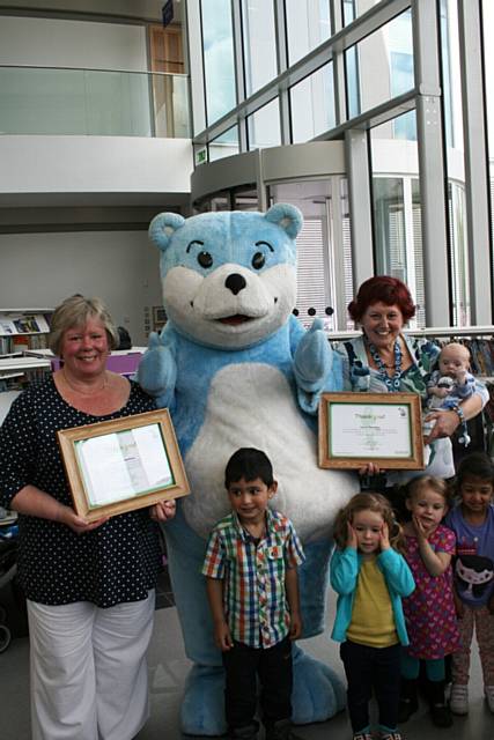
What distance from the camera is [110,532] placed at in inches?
81.1

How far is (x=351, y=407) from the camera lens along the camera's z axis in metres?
2.31

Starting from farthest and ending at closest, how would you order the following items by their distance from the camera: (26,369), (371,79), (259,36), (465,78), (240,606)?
(259,36) → (371,79) → (465,78) → (26,369) → (240,606)

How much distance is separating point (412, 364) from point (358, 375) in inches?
7.7

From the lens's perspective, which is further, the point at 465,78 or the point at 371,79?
the point at 371,79

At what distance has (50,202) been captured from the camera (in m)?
11.5

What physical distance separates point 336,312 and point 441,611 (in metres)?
5.83

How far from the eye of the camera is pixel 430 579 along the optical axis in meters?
2.36

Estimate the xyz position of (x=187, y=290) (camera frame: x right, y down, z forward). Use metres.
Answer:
(-0.18, -0.24, 2.30)

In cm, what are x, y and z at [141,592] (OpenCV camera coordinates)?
(-29, 62, 211)

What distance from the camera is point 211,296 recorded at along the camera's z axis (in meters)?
2.23

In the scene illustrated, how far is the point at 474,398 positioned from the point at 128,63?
11.8 m

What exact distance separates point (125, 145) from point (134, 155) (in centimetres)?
19

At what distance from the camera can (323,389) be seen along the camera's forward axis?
2.38 m

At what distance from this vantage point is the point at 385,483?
2.52 m

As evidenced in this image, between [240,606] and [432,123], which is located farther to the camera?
[432,123]

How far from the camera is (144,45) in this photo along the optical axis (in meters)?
12.9

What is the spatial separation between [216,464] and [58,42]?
12.0 meters

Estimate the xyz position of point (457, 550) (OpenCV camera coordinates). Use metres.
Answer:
(0.67, 0.57, 2.41)

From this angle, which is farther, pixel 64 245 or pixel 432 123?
pixel 64 245

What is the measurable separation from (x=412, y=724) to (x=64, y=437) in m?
1.44

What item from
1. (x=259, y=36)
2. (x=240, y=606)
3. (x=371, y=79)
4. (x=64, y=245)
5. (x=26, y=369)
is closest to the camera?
(x=240, y=606)

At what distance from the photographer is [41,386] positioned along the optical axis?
6.83 ft
